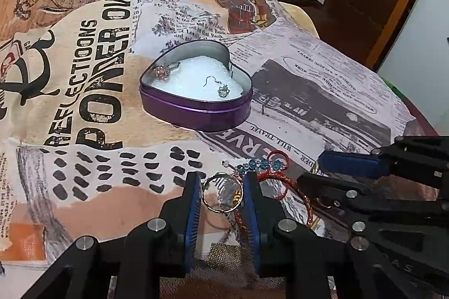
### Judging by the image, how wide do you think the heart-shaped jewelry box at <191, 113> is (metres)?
About 0.099 metres.

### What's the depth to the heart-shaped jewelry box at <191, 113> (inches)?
About 7.8 inches.

